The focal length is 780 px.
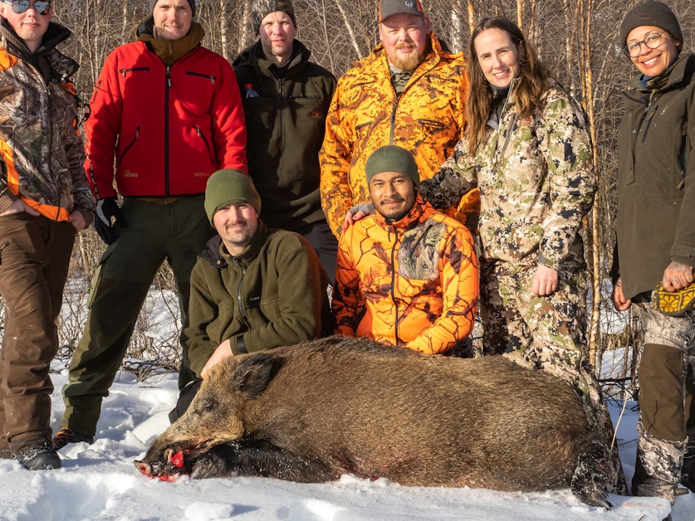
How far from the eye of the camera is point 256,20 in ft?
17.1

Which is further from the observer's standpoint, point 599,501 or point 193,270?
point 193,270

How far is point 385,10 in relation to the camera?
466 centimetres

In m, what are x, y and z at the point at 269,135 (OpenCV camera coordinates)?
(-0.53, -0.85, 5.22)

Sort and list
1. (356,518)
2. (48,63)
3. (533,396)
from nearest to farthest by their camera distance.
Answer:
1. (356,518)
2. (533,396)
3. (48,63)

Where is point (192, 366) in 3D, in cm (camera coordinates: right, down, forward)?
(-89, 60, 444)

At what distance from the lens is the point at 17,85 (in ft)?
13.1

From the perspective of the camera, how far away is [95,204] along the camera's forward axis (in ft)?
14.5

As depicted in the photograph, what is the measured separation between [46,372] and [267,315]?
1.18 metres

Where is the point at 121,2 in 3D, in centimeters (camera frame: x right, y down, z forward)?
(-398, -454, 1352)

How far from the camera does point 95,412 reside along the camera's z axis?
185 inches

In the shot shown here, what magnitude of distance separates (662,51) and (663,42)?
43 mm

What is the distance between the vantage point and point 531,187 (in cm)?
405

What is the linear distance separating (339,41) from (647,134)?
7805mm

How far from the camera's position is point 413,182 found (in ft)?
13.9

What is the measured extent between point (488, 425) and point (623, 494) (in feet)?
2.48

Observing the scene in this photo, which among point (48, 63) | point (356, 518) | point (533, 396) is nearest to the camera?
point (356, 518)

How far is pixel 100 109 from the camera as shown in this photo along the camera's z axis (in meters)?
4.72

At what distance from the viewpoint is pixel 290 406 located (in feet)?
12.3

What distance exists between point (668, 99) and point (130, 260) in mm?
3099

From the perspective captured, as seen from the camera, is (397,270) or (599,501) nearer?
(599,501)

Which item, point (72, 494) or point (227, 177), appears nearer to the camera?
point (72, 494)

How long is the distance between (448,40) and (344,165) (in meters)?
4.80
